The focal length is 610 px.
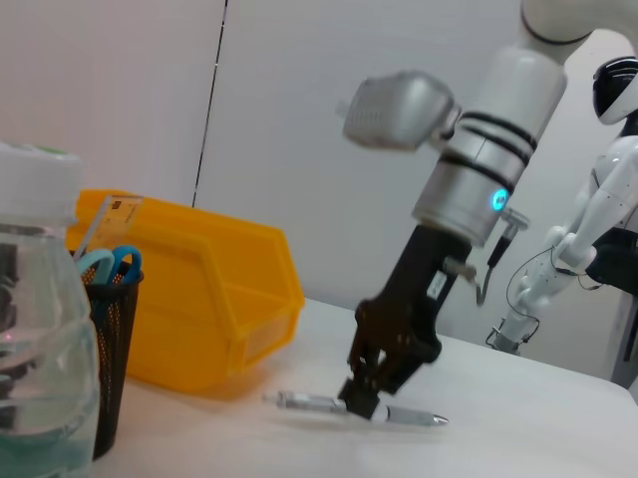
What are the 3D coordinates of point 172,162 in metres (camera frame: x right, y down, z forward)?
(-0.184, -0.104, 0.801)

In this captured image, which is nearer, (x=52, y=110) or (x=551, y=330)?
(x=52, y=110)

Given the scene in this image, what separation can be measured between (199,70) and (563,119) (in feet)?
5.878

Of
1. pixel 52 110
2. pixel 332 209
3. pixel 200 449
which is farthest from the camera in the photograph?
pixel 332 209

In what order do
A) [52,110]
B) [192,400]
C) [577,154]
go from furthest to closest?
[577,154] → [52,110] → [192,400]

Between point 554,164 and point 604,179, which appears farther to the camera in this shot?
point 554,164

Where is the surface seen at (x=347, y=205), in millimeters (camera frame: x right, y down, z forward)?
(48, -50, 836)

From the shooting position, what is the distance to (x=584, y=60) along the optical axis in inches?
87.95

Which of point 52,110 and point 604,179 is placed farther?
point 604,179

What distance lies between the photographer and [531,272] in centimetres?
202.3

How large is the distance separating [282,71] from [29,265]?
712 mm

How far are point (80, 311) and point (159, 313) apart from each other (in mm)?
269

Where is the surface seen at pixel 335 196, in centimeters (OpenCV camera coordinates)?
(3.2, -6.3, 83.7)

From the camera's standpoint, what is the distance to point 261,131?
33.36 inches

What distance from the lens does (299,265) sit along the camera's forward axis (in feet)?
2.821

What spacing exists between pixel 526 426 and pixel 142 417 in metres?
0.322

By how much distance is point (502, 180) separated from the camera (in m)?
0.424

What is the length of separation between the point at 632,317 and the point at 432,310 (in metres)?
1.755

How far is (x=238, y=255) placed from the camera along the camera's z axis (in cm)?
55.4

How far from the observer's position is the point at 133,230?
43.6cm

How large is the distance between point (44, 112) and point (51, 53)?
5.4 centimetres

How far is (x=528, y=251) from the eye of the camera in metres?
2.269

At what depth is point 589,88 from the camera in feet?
7.264
